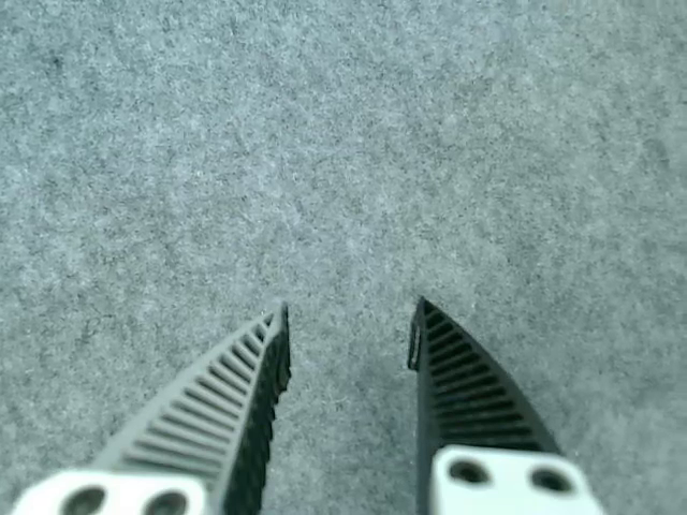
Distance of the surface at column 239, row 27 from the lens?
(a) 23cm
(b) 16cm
(a)
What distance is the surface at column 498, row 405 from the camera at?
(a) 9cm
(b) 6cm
(a)
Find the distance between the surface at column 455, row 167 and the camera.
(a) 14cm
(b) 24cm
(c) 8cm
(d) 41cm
(b)
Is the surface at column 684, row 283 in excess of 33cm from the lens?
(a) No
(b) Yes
(a)
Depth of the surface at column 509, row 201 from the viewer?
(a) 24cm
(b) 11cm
(a)
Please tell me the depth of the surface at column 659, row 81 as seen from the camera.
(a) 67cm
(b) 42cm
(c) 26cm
(c)
